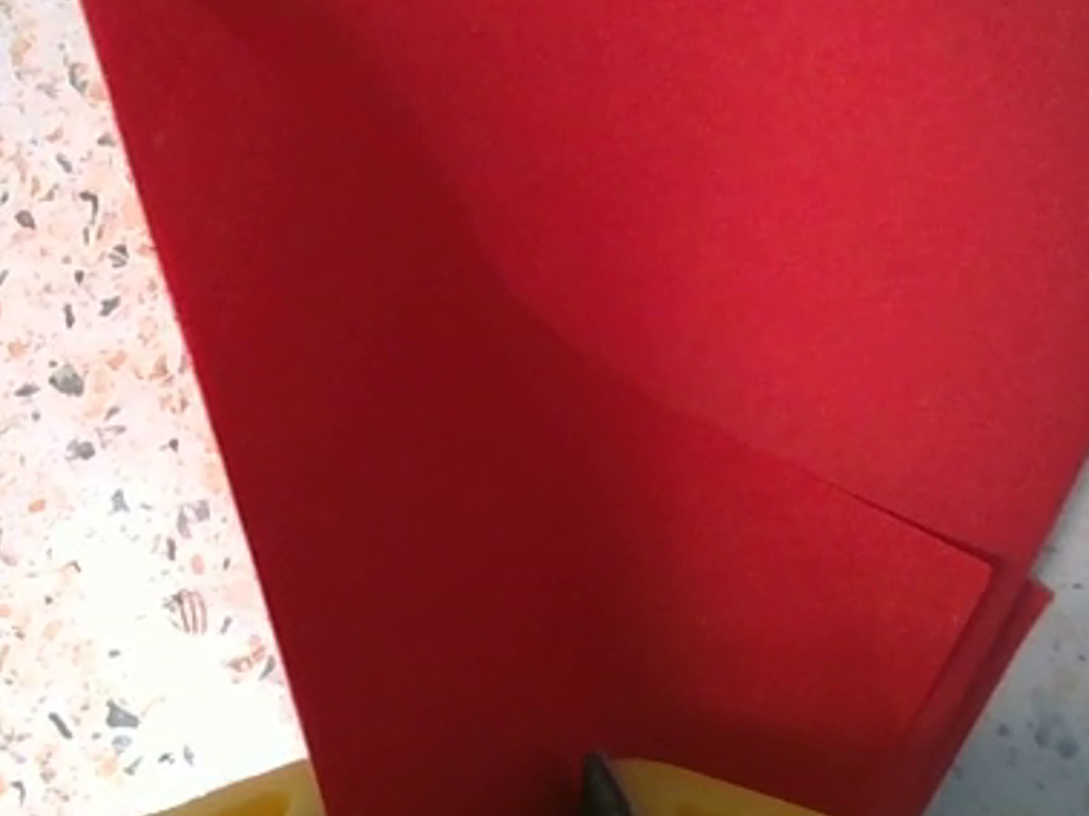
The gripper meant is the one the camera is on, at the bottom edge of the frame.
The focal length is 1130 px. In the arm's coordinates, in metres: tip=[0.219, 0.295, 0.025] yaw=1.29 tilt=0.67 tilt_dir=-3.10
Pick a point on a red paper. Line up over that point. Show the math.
Red paper: at (691, 127)
Going straight down, the gripper lands at: (477, 814)
Gap right in the picture ≈ 0.020 m
Gap up in the picture ≈ 0.063 m
Picture right, in the arm's axes = (cos(yaw), sin(yaw)) = (cos(1.29), sin(1.29)) = (0.277, 0.961)
Picture up, in the arm's axes = (-sin(yaw), cos(yaw)) = (-0.961, 0.277)
Move = gap right * picture right + gap up * picture up = 0.020 * (0.277, 0.961) + 0.063 * (-0.961, 0.277) = (-0.055, 0.037) m
Goal = tip + move = (0.219, 0.295) + (-0.055, 0.037) = (0.164, 0.332) m
Distance to move = sqrt((-0.055)^2 + 0.037^2) = 0.066 m
Already lined up (within 0.02 m)? 0.066 >= 0.02, so no
